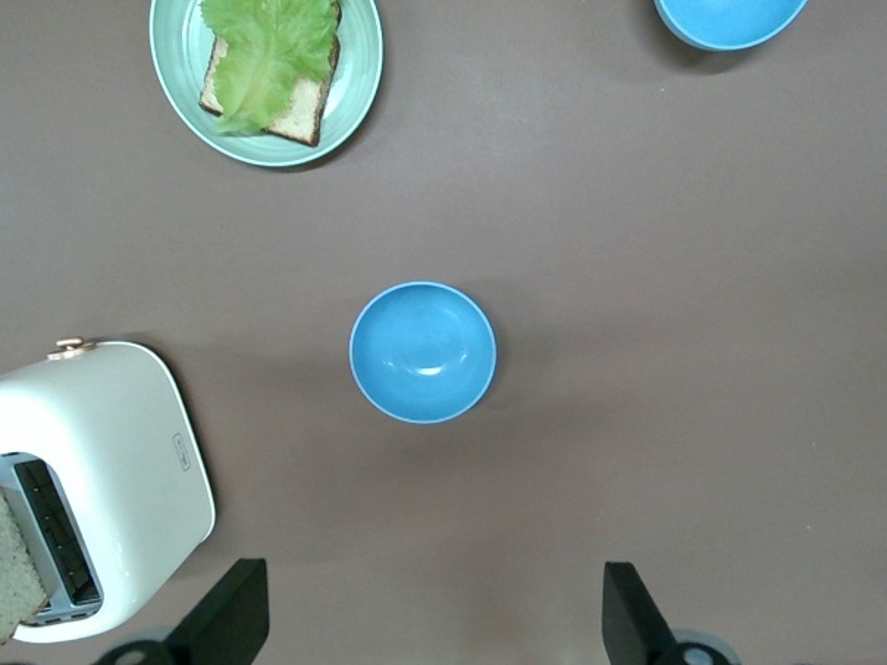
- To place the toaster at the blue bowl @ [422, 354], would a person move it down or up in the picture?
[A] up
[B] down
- A
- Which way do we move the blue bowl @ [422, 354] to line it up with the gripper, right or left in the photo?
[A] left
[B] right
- B
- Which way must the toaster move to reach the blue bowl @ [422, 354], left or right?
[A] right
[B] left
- A
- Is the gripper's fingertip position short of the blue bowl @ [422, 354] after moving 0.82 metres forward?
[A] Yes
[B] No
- B
